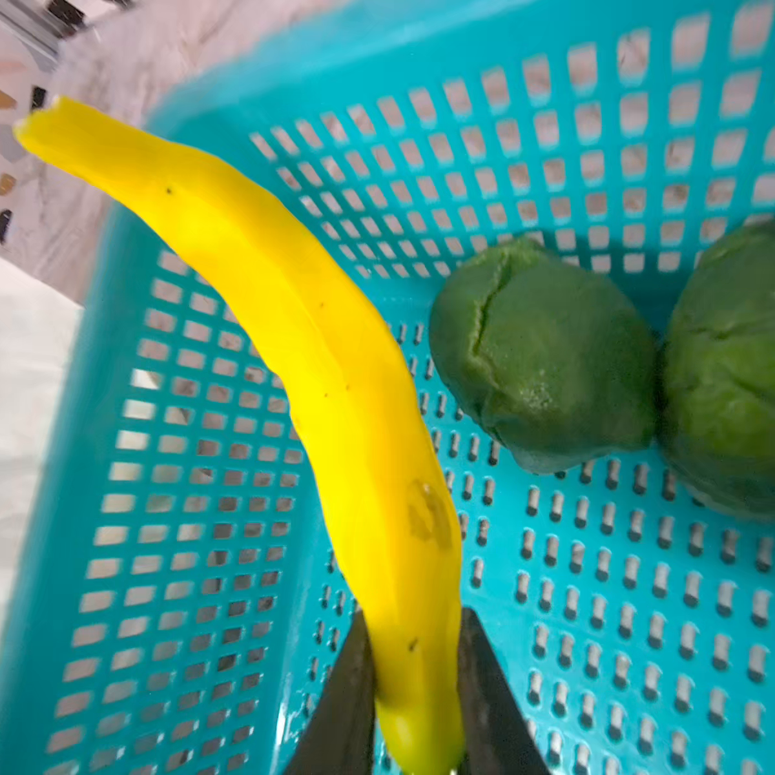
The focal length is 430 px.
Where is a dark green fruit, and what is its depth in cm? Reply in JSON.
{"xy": [538, 337], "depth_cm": 11.9}
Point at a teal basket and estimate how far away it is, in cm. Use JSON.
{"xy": [702, 641], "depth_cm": 13.6}
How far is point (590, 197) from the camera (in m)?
0.130
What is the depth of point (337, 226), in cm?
17.6
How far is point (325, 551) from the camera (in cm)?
20.9
